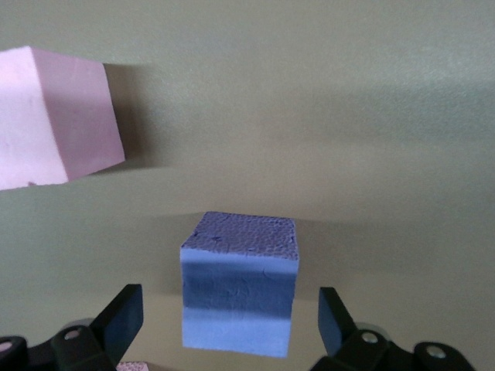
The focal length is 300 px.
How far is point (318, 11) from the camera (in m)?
0.169
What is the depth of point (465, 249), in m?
0.198
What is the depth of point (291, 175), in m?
0.196
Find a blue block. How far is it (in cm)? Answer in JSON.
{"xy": [239, 292], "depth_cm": 15.6}
